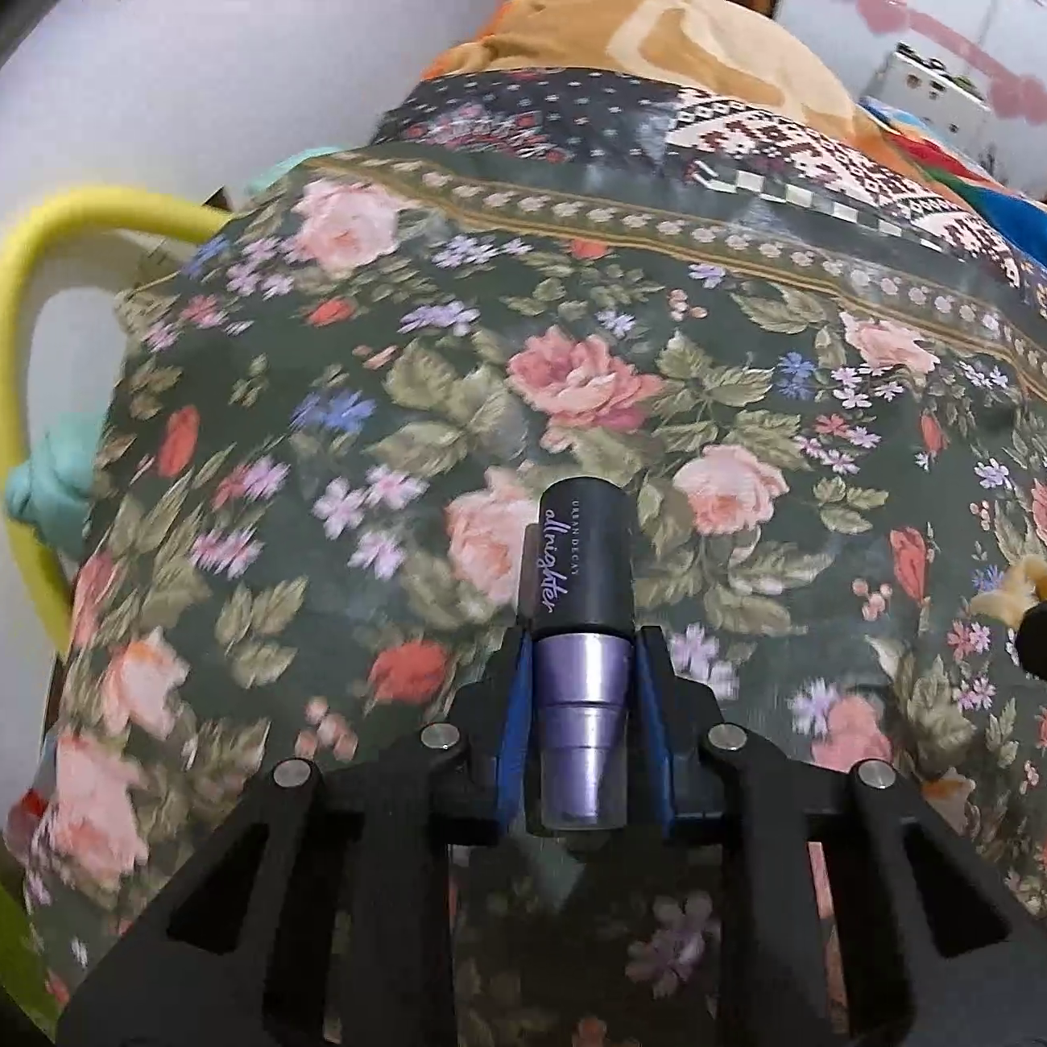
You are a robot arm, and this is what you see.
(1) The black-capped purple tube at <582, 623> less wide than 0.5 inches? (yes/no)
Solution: No
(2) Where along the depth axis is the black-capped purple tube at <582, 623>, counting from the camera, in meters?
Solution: 0.111 meters
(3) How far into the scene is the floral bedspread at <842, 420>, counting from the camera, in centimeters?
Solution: 17.9 centimeters
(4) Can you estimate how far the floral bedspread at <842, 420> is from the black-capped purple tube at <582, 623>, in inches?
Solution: 5.5 inches
